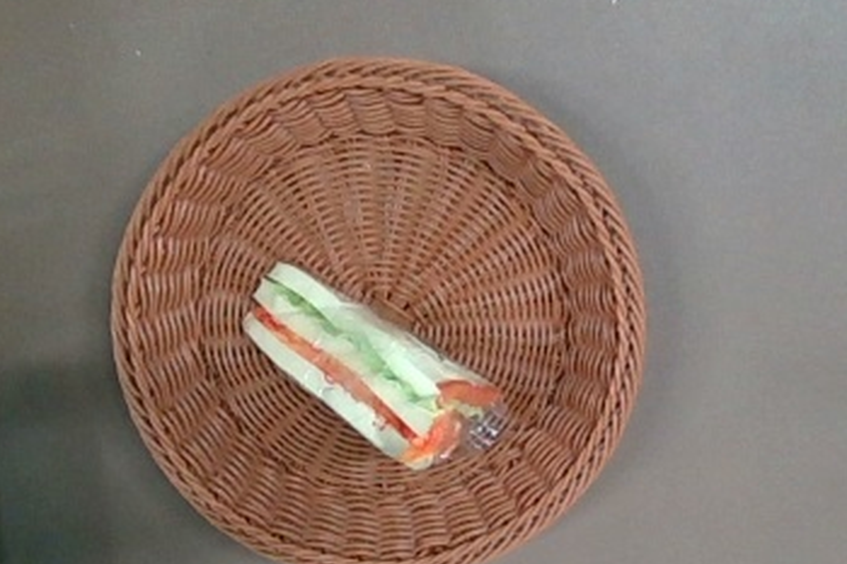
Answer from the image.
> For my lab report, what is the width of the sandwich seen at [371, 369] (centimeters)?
I'd put it at 5.5 centimeters.
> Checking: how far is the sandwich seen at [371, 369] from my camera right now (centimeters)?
Approximately 47.5 centimeters.
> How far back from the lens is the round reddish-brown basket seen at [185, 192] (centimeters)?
49.7 centimeters.
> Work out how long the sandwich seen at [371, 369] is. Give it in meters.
Roughly 0.161 meters.
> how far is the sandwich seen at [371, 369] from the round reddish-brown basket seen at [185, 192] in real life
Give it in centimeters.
About 14.0 centimeters, straight-line.
